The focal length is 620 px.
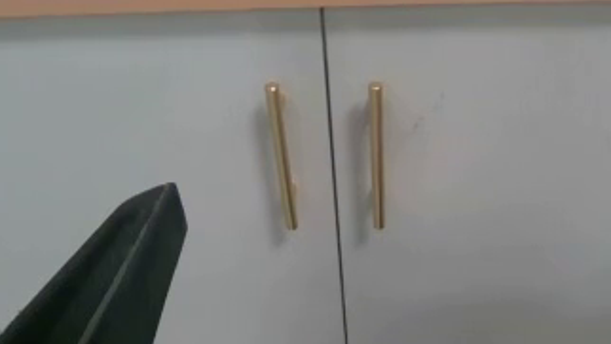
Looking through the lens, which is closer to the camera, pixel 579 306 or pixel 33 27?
pixel 33 27

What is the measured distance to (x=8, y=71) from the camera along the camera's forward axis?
53.0 cm

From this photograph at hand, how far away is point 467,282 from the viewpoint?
0.666 m

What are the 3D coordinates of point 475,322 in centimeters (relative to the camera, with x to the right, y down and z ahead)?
(20.1, 17.7, 70.9)

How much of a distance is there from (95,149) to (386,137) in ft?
0.845

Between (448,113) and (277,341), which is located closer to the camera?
(448,113)

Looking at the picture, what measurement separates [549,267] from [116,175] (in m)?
0.451

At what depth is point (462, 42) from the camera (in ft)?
1.612

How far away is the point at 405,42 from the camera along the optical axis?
494 mm

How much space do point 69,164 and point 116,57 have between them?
0.126m

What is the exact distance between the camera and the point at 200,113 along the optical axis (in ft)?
1.791

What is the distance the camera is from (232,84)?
527 mm

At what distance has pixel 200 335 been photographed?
0.739 metres

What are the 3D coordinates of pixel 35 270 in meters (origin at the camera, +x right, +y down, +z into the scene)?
(-0.283, 0.105, 0.676)

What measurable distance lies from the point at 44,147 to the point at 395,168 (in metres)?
0.313

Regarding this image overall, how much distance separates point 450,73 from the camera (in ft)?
1.670

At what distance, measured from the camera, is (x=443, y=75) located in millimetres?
511

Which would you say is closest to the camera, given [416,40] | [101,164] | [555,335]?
[416,40]

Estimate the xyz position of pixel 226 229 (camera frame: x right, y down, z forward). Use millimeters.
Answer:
(-78, 58, 630)

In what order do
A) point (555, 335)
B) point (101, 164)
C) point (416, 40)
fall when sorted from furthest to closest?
point (555, 335), point (101, 164), point (416, 40)

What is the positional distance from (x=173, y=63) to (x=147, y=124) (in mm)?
67

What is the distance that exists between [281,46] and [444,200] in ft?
0.716

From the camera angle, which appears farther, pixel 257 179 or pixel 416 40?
pixel 257 179
